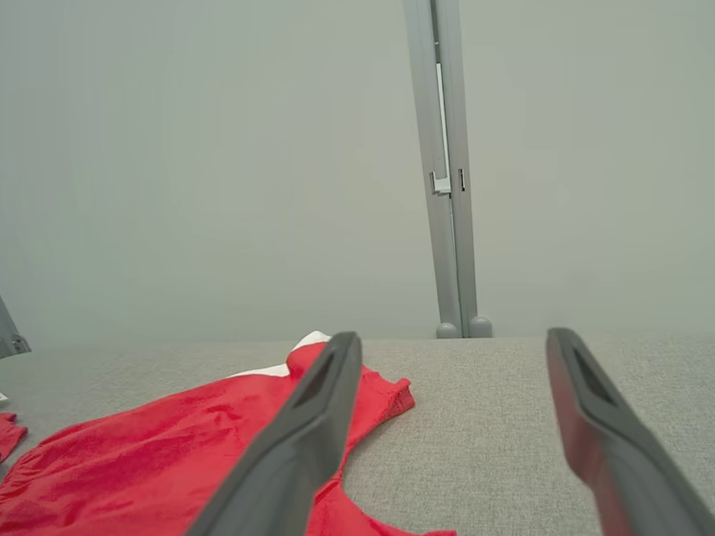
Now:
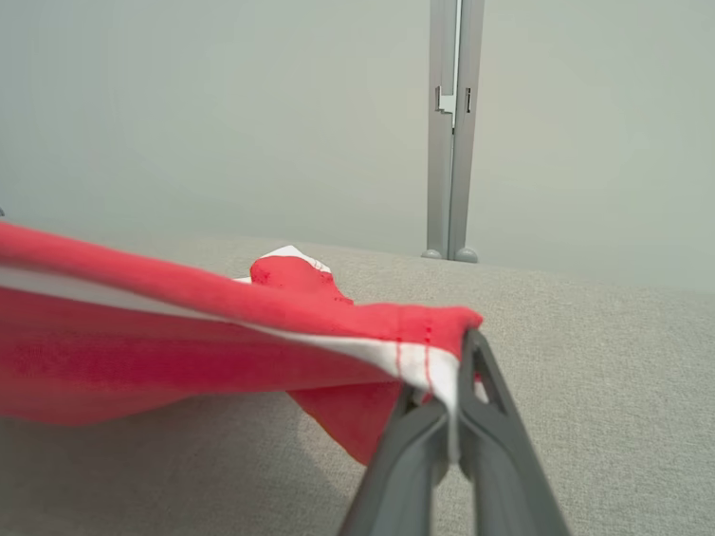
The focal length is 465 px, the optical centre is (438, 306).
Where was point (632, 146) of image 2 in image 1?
[625, 199]
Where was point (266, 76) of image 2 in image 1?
[269, 184]
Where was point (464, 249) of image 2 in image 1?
[477, 318]
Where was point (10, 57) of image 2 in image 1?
[27, 197]
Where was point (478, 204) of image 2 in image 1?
[485, 273]
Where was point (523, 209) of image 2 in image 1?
[530, 272]
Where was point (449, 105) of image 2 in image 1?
[444, 187]
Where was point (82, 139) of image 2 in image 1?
[99, 264]
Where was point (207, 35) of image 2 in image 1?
[210, 155]
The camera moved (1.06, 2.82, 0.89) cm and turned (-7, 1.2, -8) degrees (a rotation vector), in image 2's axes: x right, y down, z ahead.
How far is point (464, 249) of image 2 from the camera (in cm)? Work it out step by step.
Same point in image 1: (477, 318)
Lens distortion: small
Corrected for the turn = (477, 318) rotated by (7, -1.2, 8) degrees = (469, 266)
Parallax in y = 266 - 249 = 17 px
Pixels from centre = 266 - 306 = -40 px
Depth = (focal length · move down - pixels from centre · move ahead) / parallax = (465 · 2.82 - (-40) · 0.89) / 17 = (1311.3 - (-35.6)) / 17 = 1346.9 / 17 = 79.2 cm
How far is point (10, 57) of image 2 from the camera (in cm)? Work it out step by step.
Same point in image 1: (27, 197)
Lens distortion: too large to triangulate
Depth ≈ 75.4 cm
